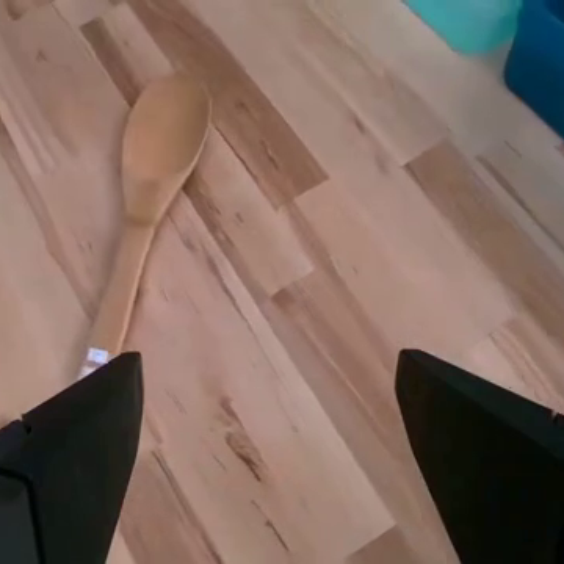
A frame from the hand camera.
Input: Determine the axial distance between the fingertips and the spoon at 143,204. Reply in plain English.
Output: Depth-wise, along the approach, the spoon at 143,204 lies in front of the fingers by 241mm.
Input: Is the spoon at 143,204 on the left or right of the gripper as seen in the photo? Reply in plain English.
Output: Aligning the TCP with the spoon at 143,204 requires a shift to the left.
